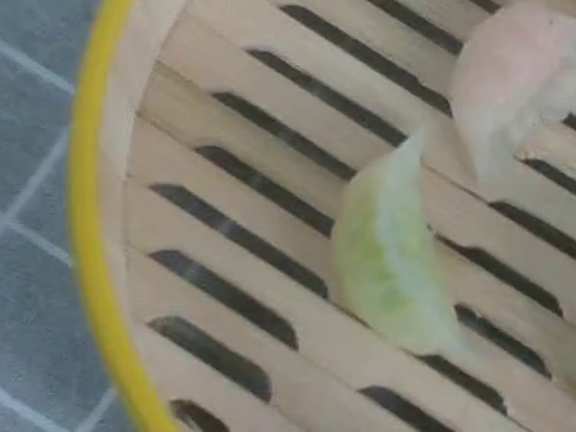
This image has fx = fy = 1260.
i need the depth for pixel x=9, y=211
(A) 18 centimetres
(B) 33 centimetres
Answer: B
the depth at pixel x=385, y=62?
(A) 48 centimetres
(B) 31 centimetres
Answer: B
I'd like the distance from the camera to pixel x=544, y=237.
(A) 30 centimetres
(B) 55 centimetres
Answer: A
What's the distance from my viewpoint to pixel x=513, y=119?
(A) 14 centimetres
(B) 30 centimetres
Answer: B
